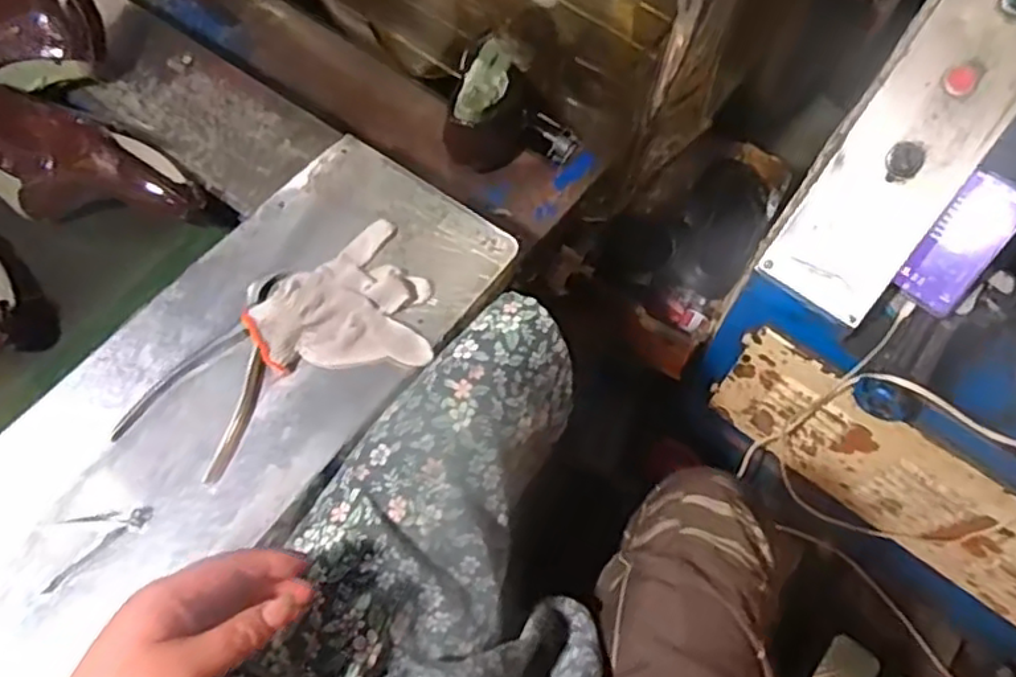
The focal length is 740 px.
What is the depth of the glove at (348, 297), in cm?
64.0
